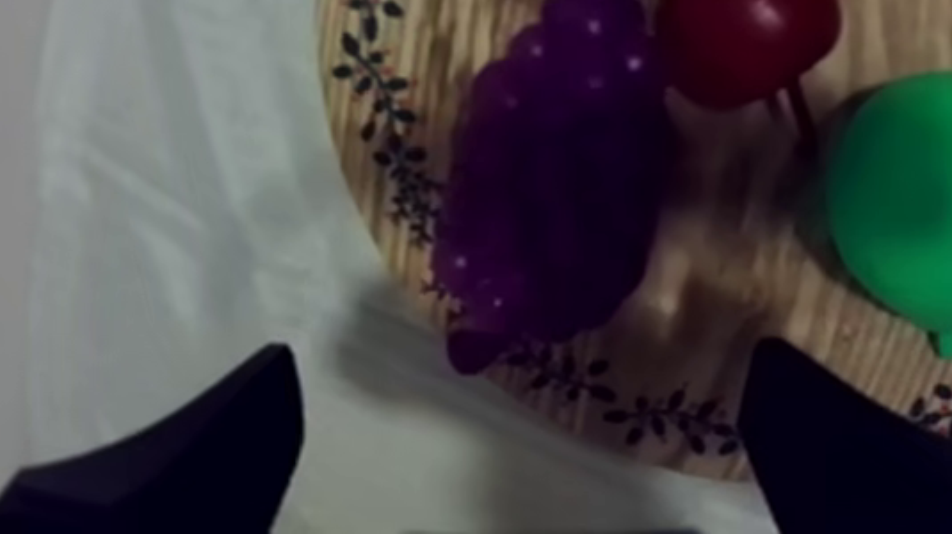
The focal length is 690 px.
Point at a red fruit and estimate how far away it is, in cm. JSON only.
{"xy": [748, 15], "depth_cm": 16.9}
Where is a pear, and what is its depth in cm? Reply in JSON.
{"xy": [935, 194], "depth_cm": 15.3}
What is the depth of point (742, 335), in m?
0.231
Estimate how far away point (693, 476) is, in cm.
25.2
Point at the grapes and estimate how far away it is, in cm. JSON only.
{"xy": [554, 168], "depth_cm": 19.7}
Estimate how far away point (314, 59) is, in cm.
26.5
